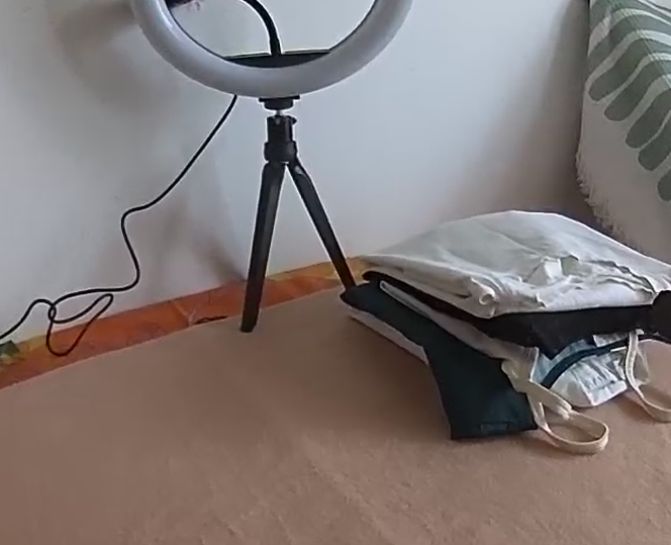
Can you see the bare peach blanket? Yes.
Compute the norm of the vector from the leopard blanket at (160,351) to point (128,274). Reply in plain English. This photo doesn't show any leopard blanket.
How far is point (653,60) from where the picture was taken? Reply in plain English. Along the camera's viewing axis, point (653,60) is 0.823 metres out.
